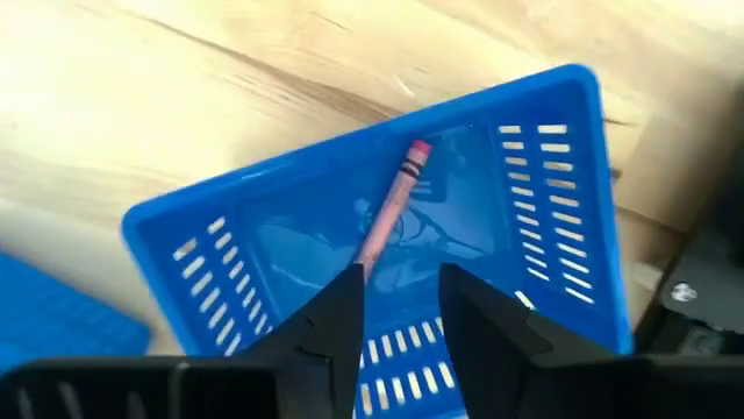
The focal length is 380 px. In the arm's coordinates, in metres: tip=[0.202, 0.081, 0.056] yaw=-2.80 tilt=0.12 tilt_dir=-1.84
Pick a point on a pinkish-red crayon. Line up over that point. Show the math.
Pinkish-red crayon: at (390, 212)
Going straight down, the gripper lands at: (387, 218)
Gap right in the picture ≈ 0.001 m
Gap up in the picture ≈ 0.003 m
Picture right, in the arm's axes = (cos(yaw), sin(yaw)) = (cos(-2.80), sin(-2.80)) = (-0.942, -0.335)
Picture up, in the arm's axes = (-sin(yaw), cos(yaw)) = (0.335, -0.942)
Move = gap right × picture right + gap up × picture up = 0.001 × (-0.942, -0.335) + 0.003 × (0.335, -0.942) = (0.000, -0.003) m
New position = tip + move = (0.202, 0.081) + (0.000, -0.003) = (0.202, 0.078) m
Distance to move = √(0.000² + (-0.003)²) = 0.003 m
Lined up to begin with (within 0.02 m)? 0.003 < 0.02, so yes
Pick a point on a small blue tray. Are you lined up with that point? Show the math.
Small blue tray: at (558, 221)
Going straight down, the gripper lands at: (387, 218)
Gap right in the picture ≈ 0.063 m
Gap up in the picture ≈ 0.004 m
Picture right, in the arm's axes = (cos(yaw), sin(yaw)) = (cos(-2.80), sin(-2.80)) = (-0.942, -0.335)
Picture up, in the arm's axes = (-sin(yaw), cos(yaw)) = (0.335, -0.942)
Move = gap right × picture right + gap up × picture up = 0.063 × (-0.942, -0.335) + 0.004 × (0.335, -0.942) = (-0.058, -0.025) m
New position = tip + move = (0.202, 0.081) + (-0.058, -0.025) = (0.144, 0.056) m
Distance to move = √((-0.058)² + (-0.025)²) = 0.063 m
Lined up (within 0.02 m)? 0.063 ≥ 0.02, so no
